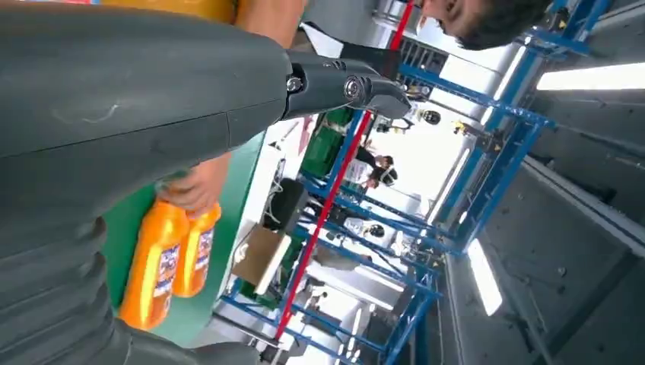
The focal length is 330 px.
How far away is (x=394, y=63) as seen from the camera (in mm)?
1720
